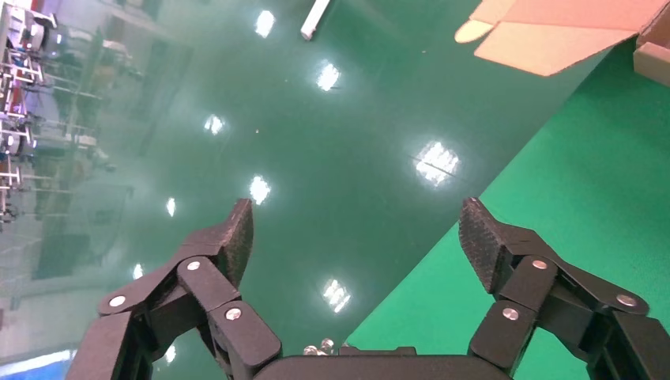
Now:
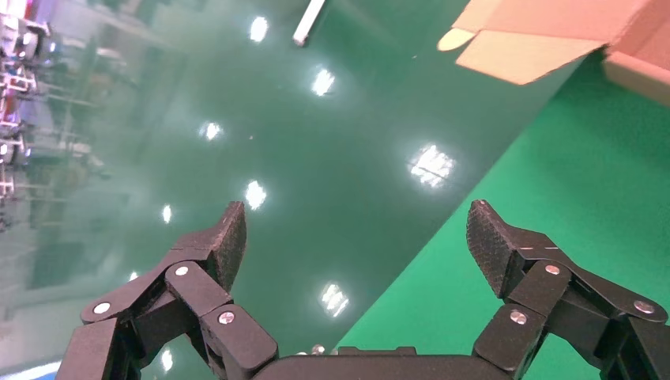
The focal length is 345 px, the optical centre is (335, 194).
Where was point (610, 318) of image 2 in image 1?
on the gripper
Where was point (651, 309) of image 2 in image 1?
on the gripper
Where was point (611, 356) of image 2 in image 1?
on the gripper
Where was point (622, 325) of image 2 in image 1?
on the gripper
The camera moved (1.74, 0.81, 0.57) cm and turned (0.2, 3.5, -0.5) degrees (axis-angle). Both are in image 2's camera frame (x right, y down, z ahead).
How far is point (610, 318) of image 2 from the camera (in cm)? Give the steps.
Same point in image 1: it moves with the camera, so can't triangulate
Estimated depth ≈ 9.2 cm
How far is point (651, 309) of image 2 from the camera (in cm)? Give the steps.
Same point in image 1: it moves with the camera, so can't triangulate
Estimated depth ≈ 9.0 cm
